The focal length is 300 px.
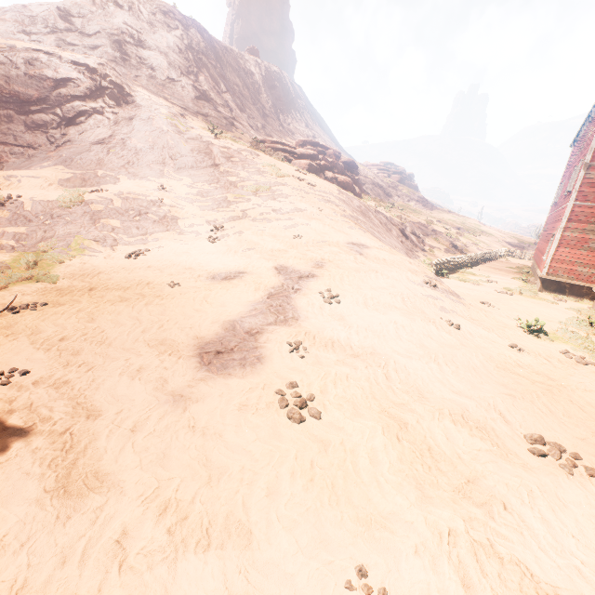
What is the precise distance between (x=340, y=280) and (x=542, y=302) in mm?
12129

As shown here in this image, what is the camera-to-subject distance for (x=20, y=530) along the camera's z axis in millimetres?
2676

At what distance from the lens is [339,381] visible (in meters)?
5.35

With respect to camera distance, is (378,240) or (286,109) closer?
(378,240)

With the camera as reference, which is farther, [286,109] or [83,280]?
[286,109]

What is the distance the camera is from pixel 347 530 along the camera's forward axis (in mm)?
3023

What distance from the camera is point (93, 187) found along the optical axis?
14.3 m

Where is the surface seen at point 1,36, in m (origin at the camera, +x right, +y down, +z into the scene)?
(-24.32, -21.42, 24.44)

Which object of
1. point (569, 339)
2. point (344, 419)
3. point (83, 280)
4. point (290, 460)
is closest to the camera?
point (290, 460)

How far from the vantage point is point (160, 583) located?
96.4 inches

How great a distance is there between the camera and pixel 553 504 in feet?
11.9

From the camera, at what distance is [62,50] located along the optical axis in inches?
825

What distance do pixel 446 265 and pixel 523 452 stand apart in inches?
688

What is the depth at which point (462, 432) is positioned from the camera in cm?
457

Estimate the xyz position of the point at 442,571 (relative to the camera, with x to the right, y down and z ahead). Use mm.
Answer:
(1353, 2563, 2785)

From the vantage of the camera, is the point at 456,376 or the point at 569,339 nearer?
the point at 456,376

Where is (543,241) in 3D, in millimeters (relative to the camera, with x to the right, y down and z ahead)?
(19528, -4467, 23625)

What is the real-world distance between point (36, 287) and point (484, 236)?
174ft

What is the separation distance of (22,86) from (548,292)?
3236 cm

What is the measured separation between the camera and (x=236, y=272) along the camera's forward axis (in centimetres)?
936

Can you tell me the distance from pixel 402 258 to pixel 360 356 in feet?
25.2

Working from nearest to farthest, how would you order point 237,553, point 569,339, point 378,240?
1. point 237,553
2. point 569,339
3. point 378,240

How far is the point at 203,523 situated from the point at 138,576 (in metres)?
0.61
